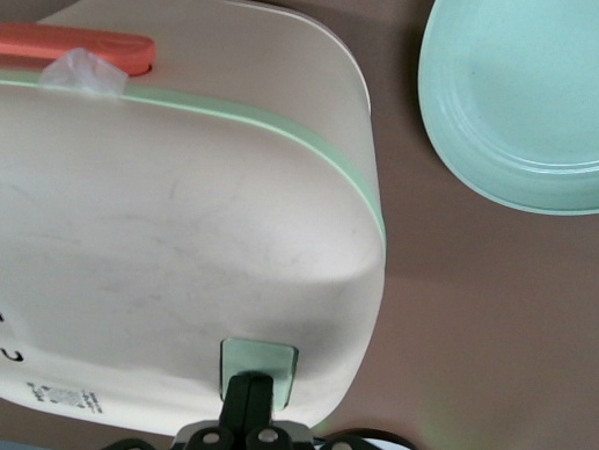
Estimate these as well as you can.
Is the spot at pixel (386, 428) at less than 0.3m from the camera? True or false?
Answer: False.
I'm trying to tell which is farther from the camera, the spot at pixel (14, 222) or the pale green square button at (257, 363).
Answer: pale green square button at (257, 363)
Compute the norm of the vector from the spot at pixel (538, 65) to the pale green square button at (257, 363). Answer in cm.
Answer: 22.4
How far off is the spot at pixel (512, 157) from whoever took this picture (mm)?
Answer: 285
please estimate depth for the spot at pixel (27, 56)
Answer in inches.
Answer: 5.2
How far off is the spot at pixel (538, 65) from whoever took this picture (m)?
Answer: 0.252
